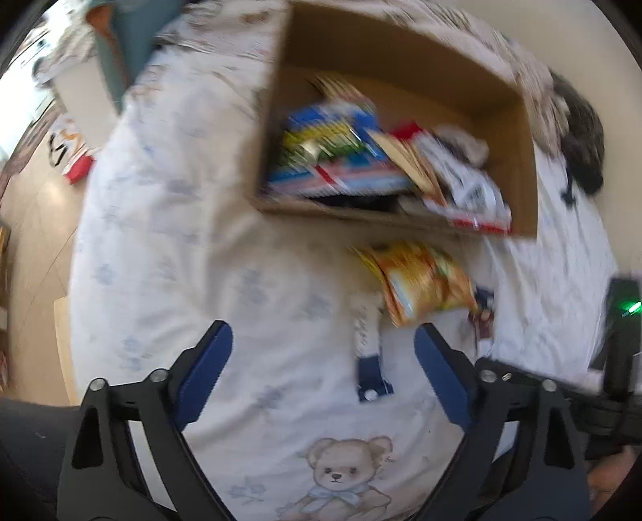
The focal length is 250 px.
Q1. At which pixel can you see the bed, and how far away, in centimetres?
A1. 168,248, 18.6 centimetres

Q2. Is a blue stick pack visible? Return a boolean.
A2. true

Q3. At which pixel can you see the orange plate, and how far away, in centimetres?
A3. not in this picture

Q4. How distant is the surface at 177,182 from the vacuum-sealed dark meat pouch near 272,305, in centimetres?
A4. not in view

